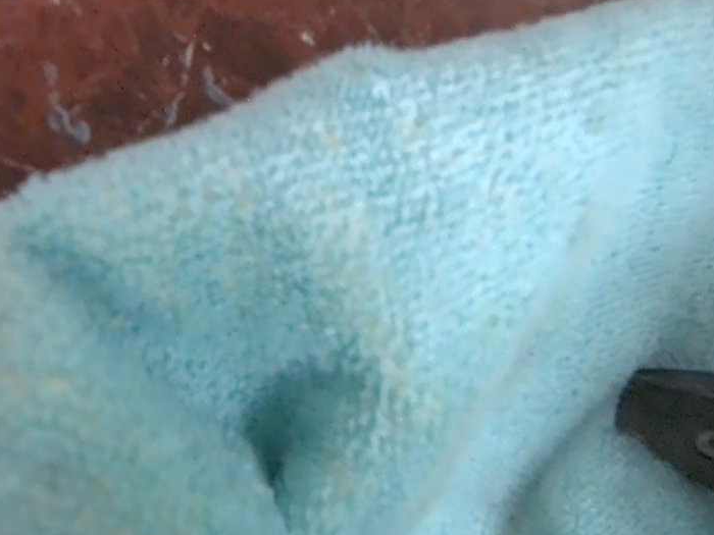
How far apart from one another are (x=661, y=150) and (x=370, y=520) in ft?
0.25

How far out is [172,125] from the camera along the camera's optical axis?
89 millimetres

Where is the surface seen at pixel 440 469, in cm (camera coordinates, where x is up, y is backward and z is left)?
(-2.7, -10.5, -1.1)

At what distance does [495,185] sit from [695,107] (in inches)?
2.07

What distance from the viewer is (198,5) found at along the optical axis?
0.09 m

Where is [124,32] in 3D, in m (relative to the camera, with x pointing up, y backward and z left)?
(0.028, -0.084, 0.030)

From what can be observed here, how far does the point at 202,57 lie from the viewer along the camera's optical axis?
0.295 feet

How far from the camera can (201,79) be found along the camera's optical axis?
0.09 m

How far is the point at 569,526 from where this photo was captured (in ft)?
0.42

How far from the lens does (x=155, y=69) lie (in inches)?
3.41

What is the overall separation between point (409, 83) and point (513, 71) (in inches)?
0.72

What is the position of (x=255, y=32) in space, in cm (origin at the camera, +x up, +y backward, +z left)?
(3.1, -9.4, 1.5)

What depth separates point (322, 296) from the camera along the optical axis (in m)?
0.09

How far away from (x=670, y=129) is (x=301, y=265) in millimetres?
76

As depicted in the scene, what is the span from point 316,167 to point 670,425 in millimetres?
88

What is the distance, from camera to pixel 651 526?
0.451 ft

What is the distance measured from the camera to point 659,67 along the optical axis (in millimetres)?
120
